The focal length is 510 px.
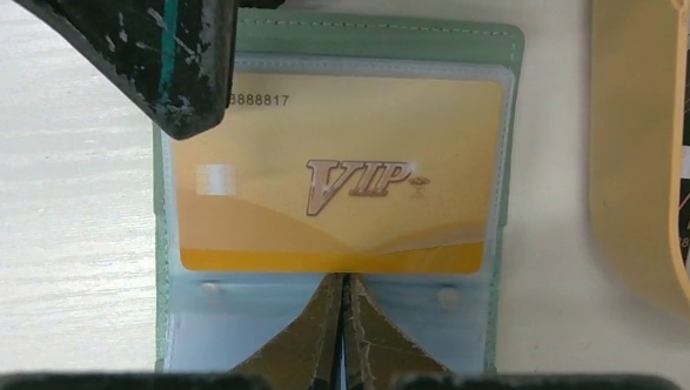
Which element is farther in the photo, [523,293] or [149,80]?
[523,293]

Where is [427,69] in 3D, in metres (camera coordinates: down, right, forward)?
(-0.033, 0.022, 0.136)

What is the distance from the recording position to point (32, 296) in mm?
149

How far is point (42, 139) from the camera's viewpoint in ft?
0.478

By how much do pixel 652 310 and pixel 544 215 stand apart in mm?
49

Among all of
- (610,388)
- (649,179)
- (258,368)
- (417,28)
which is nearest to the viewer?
(610,388)

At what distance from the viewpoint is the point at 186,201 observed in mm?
134

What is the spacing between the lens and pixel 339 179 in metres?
0.135

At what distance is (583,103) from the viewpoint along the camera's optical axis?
15.3 centimetres

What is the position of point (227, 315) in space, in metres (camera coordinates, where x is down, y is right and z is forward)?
(0.034, -0.033, 0.142)

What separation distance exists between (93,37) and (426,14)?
0.311 ft

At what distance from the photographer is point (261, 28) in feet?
0.445

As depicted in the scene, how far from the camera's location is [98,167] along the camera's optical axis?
14.7cm

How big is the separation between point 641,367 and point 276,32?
0.153 m

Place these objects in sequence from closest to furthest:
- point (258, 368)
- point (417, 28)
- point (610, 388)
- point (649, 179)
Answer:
point (610, 388), point (258, 368), point (649, 179), point (417, 28)

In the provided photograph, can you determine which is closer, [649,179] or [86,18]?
[86,18]

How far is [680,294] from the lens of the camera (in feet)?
0.381

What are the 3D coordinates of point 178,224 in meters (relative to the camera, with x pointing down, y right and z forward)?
(0.008, -0.044, 0.135)

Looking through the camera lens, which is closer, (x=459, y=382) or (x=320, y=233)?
(x=459, y=382)

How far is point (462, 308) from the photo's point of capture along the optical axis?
0.147 m

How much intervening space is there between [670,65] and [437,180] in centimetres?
5.8

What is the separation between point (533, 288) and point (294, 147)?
86 mm

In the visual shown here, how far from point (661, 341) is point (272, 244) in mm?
129
